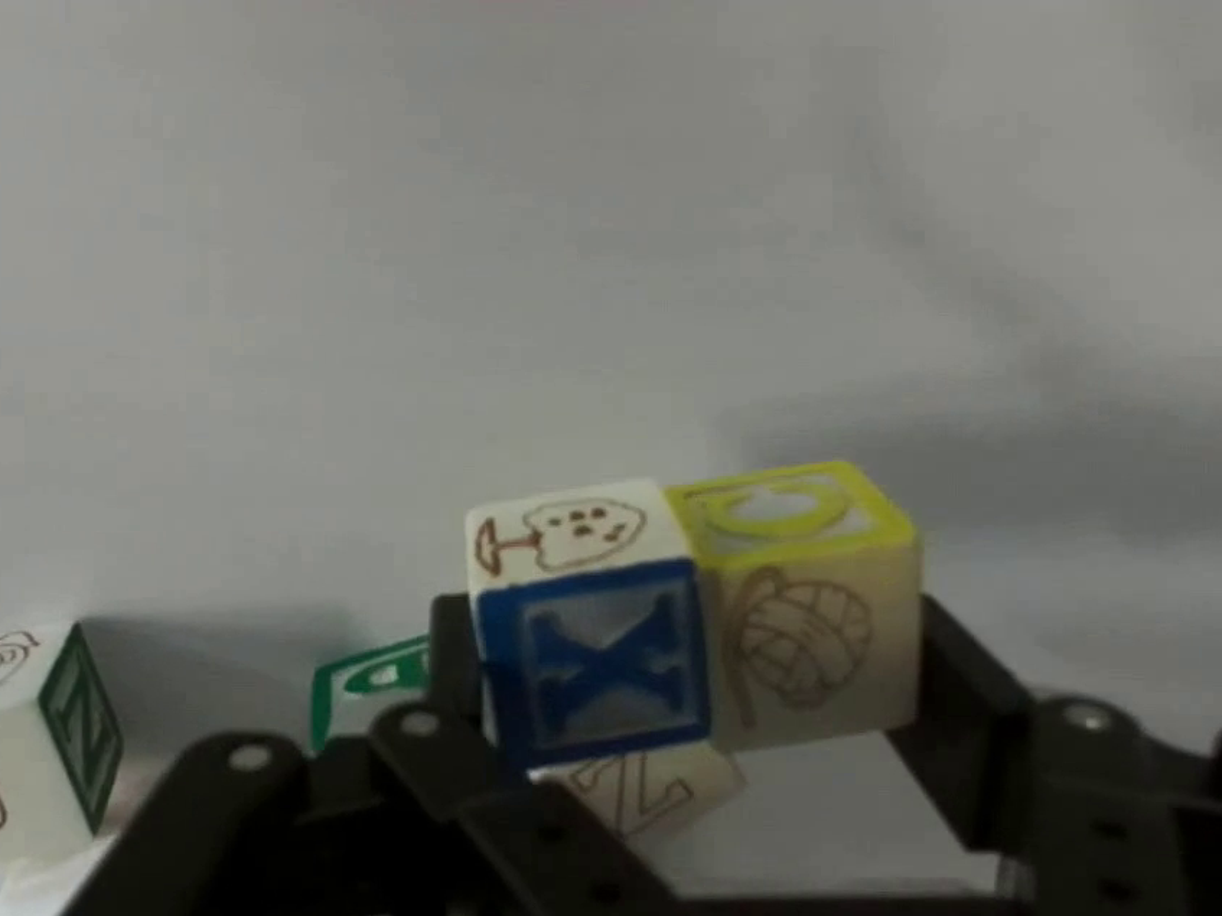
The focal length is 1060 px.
Imagine someone sliding the yellow-faced block at pixel (804, 538) over to the green-edged block at pixel (374, 680). Right or left, in the image? Left.
If the green-edged block at pixel (374, 680) is your reference, is the yellow-faced block at pixel (804, 538) up or down in this image? Up.
Estimate the width of the yellow-faced block at pixel (804, 538): is it above 1.8 centimetres? Answer yes or no. Yes.
